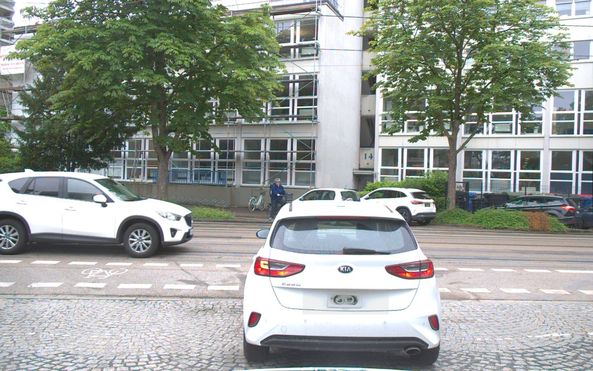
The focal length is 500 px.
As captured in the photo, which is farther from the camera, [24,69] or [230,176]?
[24,69]

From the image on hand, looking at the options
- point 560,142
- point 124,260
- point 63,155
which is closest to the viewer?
point 124,260

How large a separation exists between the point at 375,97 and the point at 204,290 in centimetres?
3028

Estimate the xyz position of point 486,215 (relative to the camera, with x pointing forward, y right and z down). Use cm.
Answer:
(2187, 813, 138)

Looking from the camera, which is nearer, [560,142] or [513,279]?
[513,279]

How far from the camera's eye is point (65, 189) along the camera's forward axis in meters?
11.3

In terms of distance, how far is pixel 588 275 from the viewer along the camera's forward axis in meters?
9.83

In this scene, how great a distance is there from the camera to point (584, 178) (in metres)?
32.1

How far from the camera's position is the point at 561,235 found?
18664 mm

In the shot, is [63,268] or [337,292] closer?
[337,292]

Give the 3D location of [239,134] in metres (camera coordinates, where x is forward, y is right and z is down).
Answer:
(31.82, -3.92, -2.93)

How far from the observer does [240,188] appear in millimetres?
30481

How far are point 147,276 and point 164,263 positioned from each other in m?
1.26

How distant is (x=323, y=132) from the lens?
97.8 ft

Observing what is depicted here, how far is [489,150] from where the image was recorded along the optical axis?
3429 cm

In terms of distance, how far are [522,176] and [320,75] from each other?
15341 millimetres

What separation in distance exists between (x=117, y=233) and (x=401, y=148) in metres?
27.0

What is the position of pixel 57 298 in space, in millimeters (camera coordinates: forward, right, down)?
(7182, -3506, 1591)

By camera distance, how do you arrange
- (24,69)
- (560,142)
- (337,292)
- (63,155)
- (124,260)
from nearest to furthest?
1. (337,292)
2. (124,260)
3. (63,155)
4. (560,142)
5. (24,69)

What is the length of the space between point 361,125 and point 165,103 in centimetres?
1979

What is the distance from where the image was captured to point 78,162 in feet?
85.3

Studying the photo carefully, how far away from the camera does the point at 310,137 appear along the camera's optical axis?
30.0 m

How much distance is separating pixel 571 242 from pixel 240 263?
1125 centimetres
